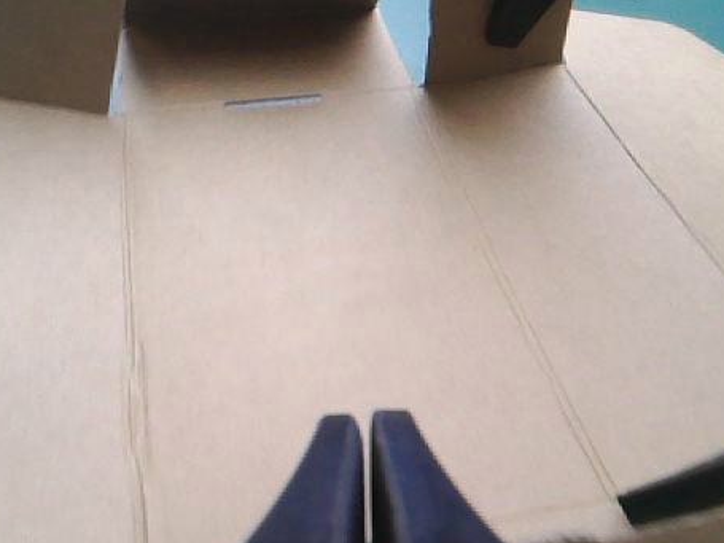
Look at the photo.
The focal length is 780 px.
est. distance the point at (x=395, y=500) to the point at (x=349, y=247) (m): 0.290
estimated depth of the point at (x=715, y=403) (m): 0.328
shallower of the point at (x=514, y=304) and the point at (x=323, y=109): point at (x=514, y=304)
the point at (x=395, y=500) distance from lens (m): 0.090
